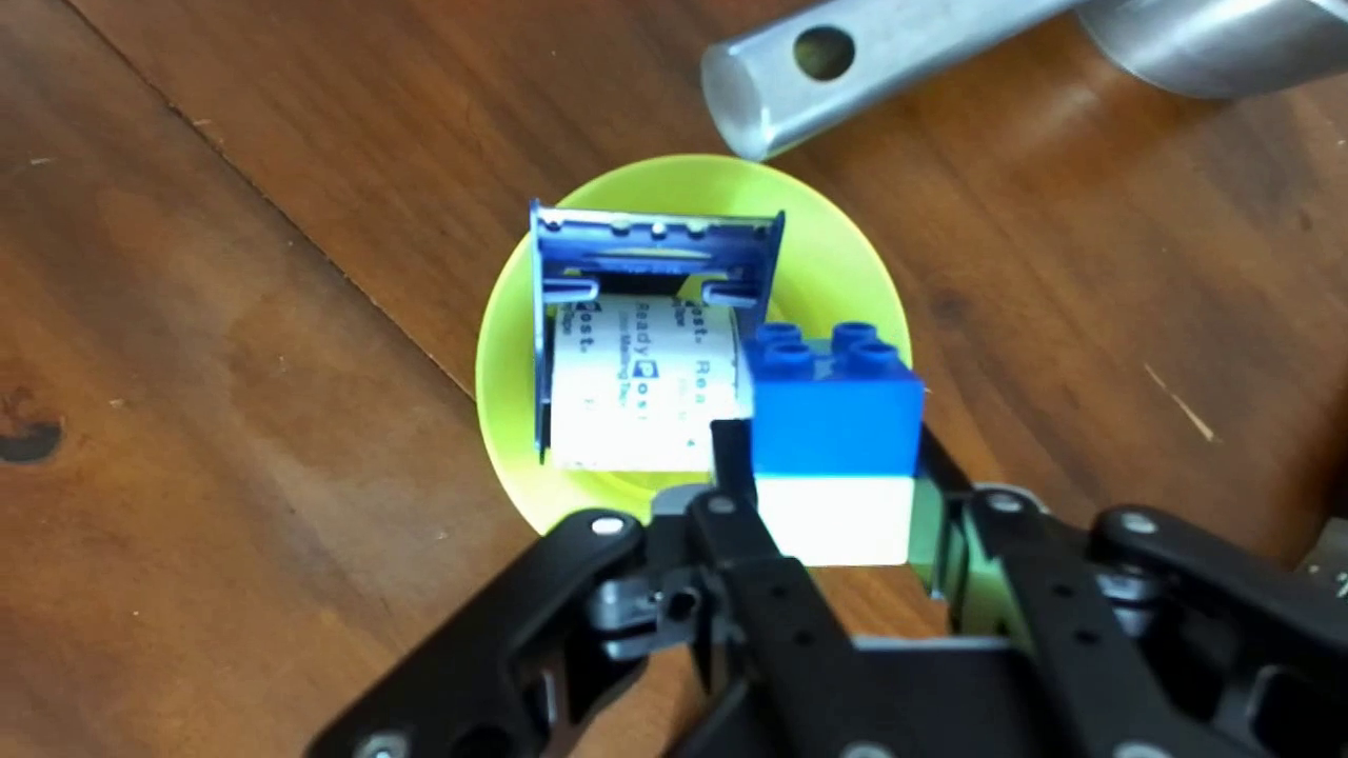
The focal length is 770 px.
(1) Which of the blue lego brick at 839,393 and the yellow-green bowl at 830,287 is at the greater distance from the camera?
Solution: the yellow-green bowl
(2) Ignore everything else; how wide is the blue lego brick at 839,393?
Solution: 3.1 cm
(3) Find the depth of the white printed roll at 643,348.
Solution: 19.9 cm
